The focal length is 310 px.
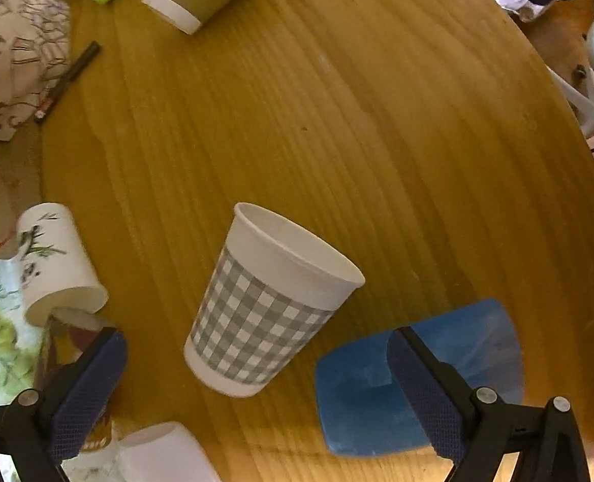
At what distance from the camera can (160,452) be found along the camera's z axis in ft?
0.521

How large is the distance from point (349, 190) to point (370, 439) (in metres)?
0.138

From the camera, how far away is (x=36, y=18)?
18.7 cm

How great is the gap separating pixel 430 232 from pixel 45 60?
388 millimetres

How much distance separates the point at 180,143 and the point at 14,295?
258 mm

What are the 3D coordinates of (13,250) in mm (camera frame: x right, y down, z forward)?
(-315, 11, 243)

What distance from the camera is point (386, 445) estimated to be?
12.2 cm

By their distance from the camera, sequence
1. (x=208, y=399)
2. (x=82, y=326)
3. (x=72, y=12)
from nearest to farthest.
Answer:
(x=82, y=326) → (x=208, y=399) → (x=72, y=12)

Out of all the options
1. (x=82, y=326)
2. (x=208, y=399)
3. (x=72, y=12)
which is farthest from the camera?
(x=72, y=12)

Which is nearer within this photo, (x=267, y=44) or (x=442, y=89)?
(x=442, y=89)

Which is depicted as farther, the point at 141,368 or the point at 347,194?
the point at 141,368

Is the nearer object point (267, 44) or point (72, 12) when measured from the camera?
point (267, 44)

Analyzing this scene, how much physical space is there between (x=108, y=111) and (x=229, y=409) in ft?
0.876

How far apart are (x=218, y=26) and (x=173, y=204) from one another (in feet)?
0.509

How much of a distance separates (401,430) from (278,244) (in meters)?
0.104

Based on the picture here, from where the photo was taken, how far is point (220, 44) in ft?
0.675

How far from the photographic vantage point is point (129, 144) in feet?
0.711

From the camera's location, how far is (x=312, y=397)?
0.184m

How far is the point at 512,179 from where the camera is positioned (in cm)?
16.6

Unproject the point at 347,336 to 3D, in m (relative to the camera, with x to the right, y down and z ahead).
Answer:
(0.032, 0.057, 0.182)

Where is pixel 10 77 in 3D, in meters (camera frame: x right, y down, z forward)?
(-0.279, -0.170, 0.178)

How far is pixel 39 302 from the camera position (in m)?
0.154

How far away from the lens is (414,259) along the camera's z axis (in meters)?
0.177
